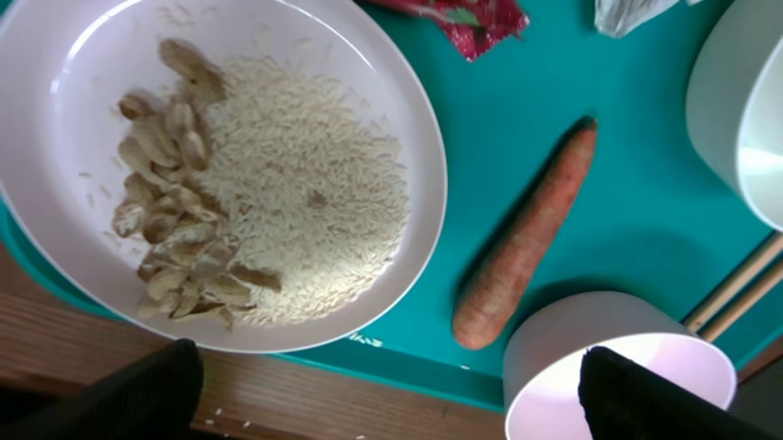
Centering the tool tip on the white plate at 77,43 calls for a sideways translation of 11.4 cm to the left.
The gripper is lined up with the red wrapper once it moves 3.1 cm to the right and 7.4 cm up.
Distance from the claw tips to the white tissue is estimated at 14.8 cm.
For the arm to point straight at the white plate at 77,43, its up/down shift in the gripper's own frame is 6.7 cm up.
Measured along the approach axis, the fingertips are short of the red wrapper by 9.0 cm.
